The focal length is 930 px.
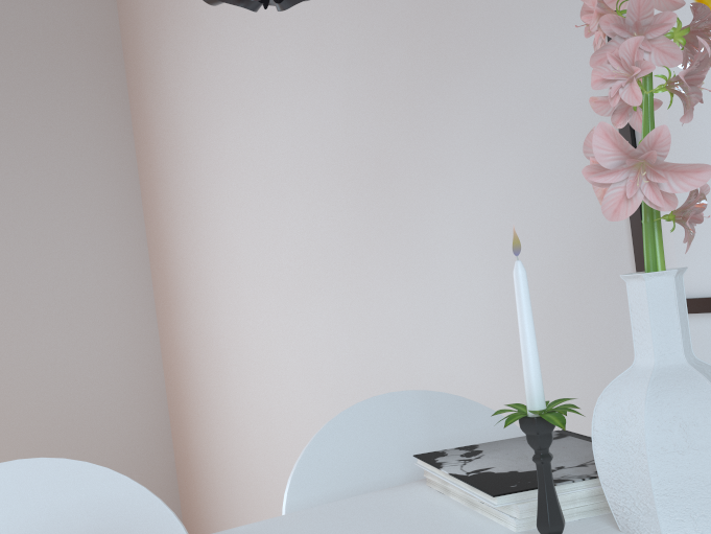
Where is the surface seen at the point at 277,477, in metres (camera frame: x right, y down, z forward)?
(-0.22, 0.59, 2.57)

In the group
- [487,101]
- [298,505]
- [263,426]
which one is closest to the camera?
[298,505]

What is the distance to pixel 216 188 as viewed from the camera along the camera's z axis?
2733 millimetres

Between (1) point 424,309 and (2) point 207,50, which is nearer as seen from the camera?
(1) point 424,309

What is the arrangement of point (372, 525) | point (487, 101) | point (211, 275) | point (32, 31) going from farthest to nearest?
point (32, 31)
point (211, 275)
point (487, 101)
point (372, 525)

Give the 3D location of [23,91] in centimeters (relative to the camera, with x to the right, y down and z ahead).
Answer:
(-114, -60, 315)

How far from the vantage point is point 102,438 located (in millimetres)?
3199

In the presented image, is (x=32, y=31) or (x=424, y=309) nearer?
(x=424, y=309)

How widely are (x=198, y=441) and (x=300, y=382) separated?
2.78ft

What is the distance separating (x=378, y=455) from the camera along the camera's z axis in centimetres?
129

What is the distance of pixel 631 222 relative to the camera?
1.37 m

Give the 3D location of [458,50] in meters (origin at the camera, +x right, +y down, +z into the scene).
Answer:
(0.19, -0.39, 1.70)

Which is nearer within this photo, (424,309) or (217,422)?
(424,309)

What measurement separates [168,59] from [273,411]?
120cm

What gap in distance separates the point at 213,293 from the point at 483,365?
1.30 meters

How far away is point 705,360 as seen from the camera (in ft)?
4.28

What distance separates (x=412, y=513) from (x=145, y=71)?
246 cm

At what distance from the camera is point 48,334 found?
123 inches

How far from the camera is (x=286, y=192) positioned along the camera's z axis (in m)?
2.35

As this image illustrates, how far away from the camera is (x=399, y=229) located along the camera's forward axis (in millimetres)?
1926

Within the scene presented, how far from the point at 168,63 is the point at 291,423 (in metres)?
1.26

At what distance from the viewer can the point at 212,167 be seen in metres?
2.74

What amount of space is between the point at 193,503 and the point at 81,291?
0.84 m
